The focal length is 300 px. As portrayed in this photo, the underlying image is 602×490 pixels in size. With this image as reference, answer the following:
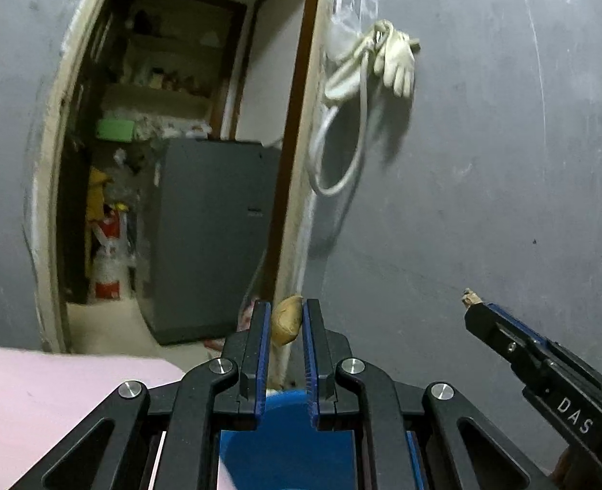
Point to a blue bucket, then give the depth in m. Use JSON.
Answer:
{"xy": [281, 432], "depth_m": 0.407}

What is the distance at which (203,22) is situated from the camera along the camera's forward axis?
1.582 metres

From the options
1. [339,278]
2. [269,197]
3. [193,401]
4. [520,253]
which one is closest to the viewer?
[193,401]

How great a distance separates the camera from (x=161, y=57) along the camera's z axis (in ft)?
5.011

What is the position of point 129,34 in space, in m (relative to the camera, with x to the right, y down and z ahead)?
(-1.106, -1.374, 1.318)

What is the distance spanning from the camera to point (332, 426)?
67 millimetres

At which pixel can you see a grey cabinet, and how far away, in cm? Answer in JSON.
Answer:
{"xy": [209, 236], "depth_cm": 111.1}

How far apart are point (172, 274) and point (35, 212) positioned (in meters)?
0.627

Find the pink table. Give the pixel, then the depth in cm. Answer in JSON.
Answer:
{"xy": [50, 386], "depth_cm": 19.4}

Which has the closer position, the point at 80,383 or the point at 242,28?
the point at 80,383

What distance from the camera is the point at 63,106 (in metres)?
0.458

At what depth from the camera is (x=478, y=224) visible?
557 mm

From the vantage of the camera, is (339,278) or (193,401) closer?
(193,401)

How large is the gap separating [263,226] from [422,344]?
820 millimetres

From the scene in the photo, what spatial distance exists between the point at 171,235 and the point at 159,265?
12.4cm

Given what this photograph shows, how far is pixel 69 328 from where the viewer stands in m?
0.660

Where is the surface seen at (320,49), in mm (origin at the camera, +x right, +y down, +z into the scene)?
(72, -613, 786)

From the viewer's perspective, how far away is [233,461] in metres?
0.322

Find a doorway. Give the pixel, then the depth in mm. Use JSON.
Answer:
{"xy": [184, 149], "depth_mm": 962}

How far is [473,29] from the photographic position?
1.621 feet

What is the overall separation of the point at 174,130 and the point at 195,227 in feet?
3.351

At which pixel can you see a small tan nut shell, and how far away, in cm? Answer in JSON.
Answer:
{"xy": [287, 324], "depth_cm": 11.7}
